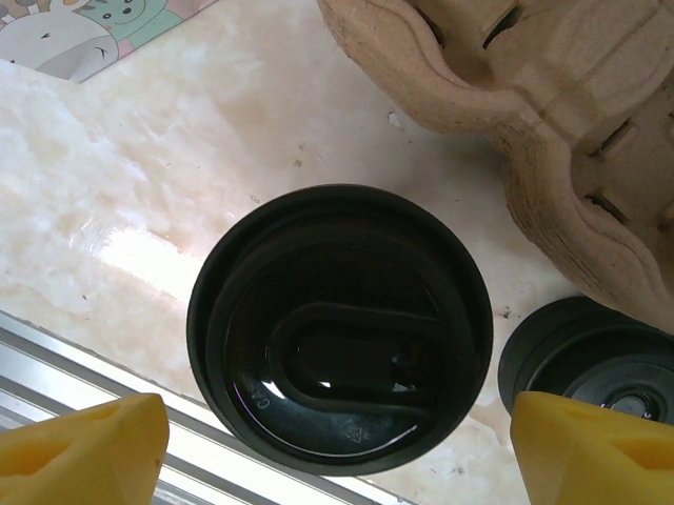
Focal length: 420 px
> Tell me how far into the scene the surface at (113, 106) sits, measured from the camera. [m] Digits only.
0.222
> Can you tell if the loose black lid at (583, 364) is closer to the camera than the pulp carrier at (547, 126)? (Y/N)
N
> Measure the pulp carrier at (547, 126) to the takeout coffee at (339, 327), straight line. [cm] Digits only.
9.5
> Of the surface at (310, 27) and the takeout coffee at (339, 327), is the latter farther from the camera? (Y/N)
N
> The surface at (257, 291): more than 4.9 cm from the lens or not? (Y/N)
Y
